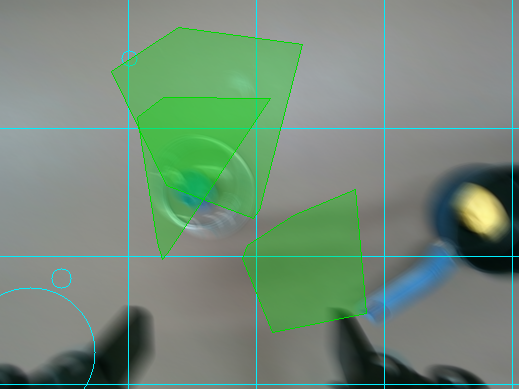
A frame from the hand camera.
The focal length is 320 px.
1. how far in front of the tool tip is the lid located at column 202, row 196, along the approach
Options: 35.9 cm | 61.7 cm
35.9 cm
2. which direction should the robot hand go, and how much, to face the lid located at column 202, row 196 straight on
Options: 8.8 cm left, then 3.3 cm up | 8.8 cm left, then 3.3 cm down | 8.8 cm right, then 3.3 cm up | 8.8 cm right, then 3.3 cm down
8.8 cm left, then 3.3 cm up
